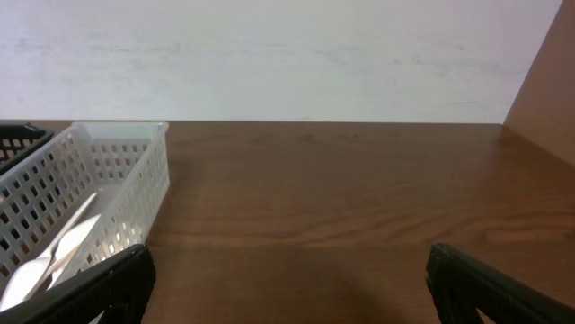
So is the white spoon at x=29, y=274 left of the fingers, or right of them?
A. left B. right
A. left
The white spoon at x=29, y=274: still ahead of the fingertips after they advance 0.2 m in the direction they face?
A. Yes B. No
B. No
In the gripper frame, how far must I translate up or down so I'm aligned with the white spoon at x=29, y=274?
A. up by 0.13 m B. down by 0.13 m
B. down by 0.13 m
